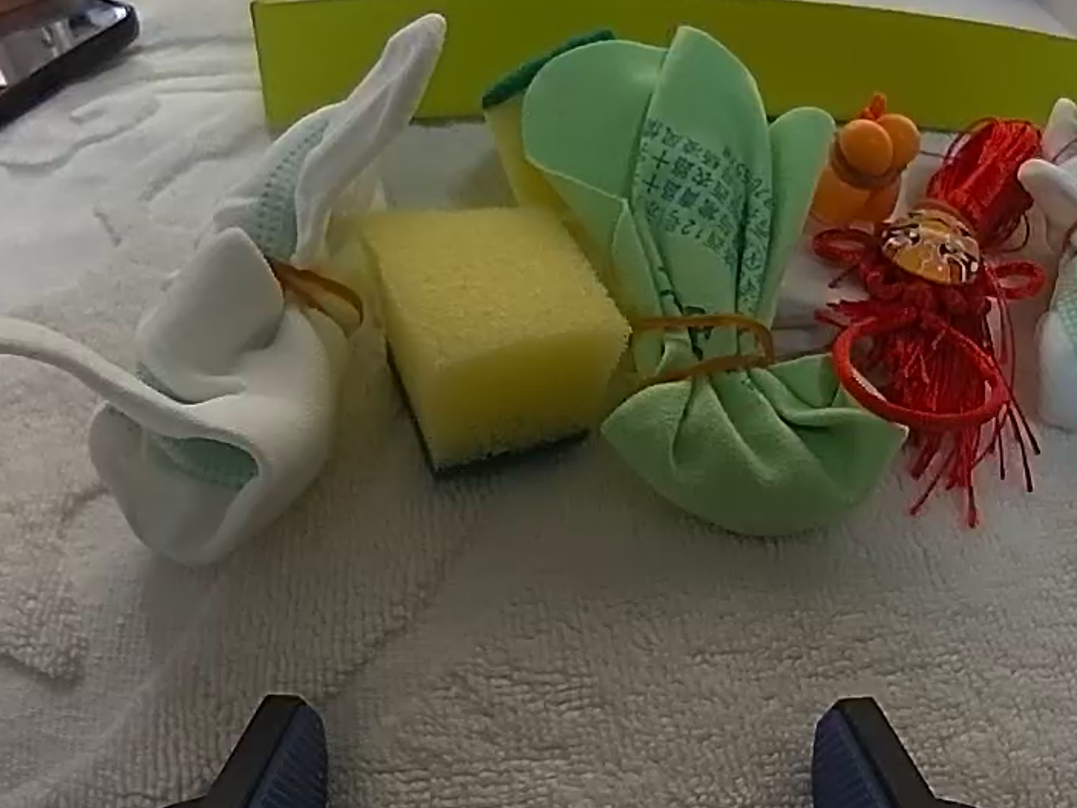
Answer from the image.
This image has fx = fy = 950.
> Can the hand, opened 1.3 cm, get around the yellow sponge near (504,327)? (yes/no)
No
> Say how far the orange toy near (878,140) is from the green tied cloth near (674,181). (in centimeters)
About 4.7 cm
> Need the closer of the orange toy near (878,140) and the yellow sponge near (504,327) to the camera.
The yellow sponge
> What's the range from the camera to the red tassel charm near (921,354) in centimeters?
About 15.7 cm
